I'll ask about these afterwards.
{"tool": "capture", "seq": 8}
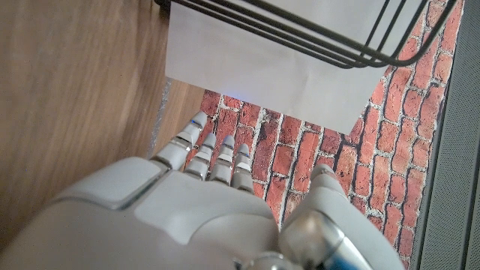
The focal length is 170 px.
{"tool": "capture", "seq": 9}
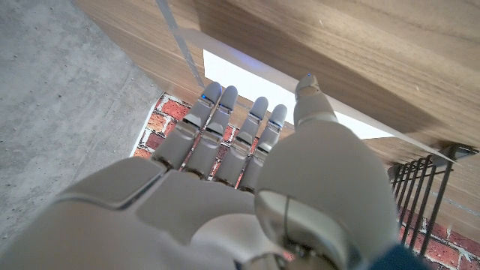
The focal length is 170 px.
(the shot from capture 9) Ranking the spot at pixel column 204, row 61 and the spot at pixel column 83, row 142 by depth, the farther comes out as the spot at pixel column 83, row 142.
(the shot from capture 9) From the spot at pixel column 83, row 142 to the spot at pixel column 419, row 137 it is 65.9 centimeters.
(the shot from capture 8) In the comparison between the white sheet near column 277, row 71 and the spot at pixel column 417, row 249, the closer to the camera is the white sheet near column 277, row 71.
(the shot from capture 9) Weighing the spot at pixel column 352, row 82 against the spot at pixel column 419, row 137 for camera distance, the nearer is the spot at pixel column 352, row 82.
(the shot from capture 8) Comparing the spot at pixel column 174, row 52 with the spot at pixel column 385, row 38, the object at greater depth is the spot at pixel column 174, row 52.
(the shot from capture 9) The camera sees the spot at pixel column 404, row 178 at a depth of 27.3 centimeters.
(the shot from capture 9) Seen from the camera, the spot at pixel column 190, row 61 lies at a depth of 29.4 centimeters.
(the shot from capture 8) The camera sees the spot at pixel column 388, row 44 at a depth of 16.1 centimeters.
